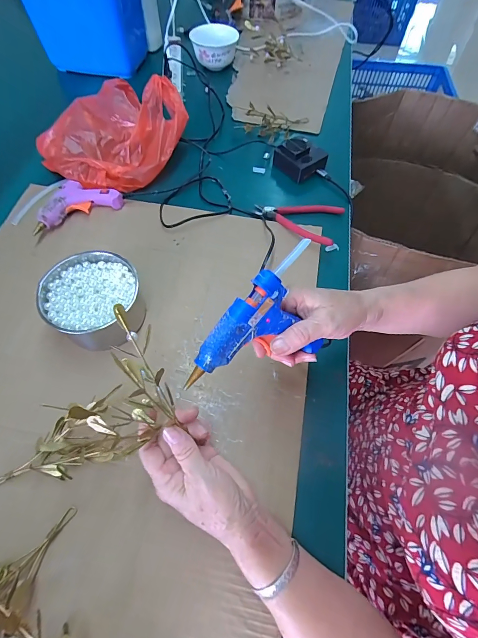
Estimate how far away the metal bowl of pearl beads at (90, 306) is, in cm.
42.9
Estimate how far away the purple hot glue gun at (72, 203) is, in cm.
52.7
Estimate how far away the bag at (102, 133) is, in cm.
58.3
